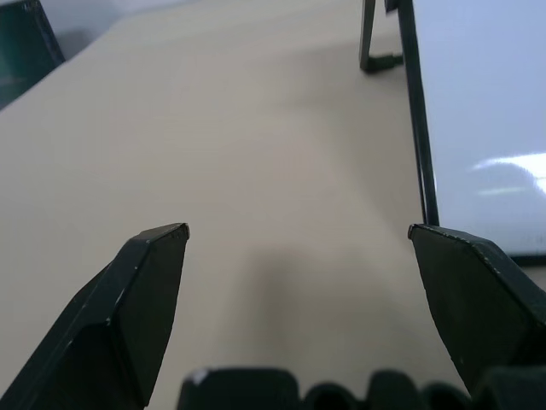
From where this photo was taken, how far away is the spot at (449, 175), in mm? Approximately 133 mm.
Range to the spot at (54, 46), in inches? Looks like 27.7 in.
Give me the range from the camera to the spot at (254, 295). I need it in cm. It's about 12.9 cm away.
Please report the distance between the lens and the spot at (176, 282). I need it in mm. Approximately 88 mm.
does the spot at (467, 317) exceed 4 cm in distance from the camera yes
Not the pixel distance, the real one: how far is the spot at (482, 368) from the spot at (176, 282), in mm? I get 73 mm.
